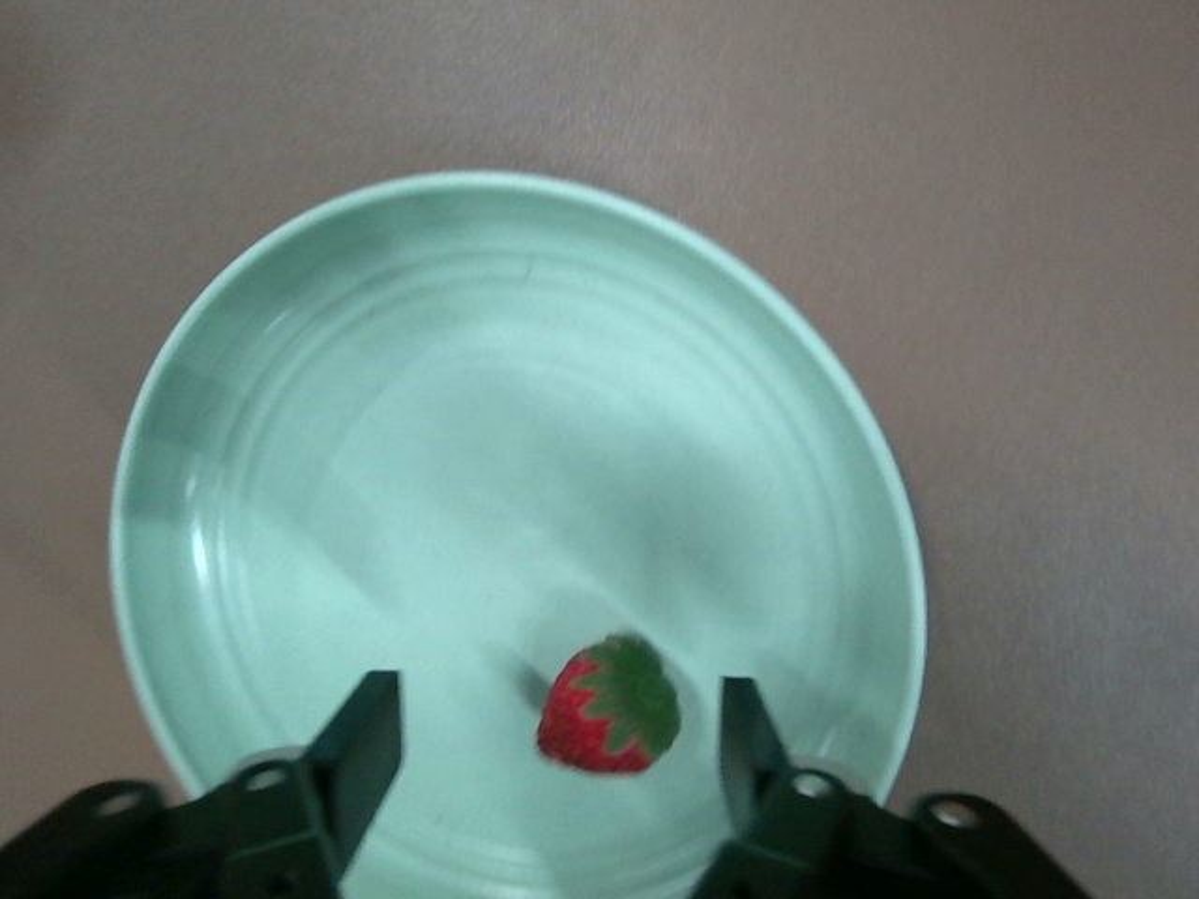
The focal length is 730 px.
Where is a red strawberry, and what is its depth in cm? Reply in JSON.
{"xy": [609, 716], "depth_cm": 16.8}
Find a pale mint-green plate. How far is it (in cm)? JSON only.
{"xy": [484, 422], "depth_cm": 18.2}
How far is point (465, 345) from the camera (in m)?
0.178
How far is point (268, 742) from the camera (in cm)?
20.3
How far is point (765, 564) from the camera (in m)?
0.171
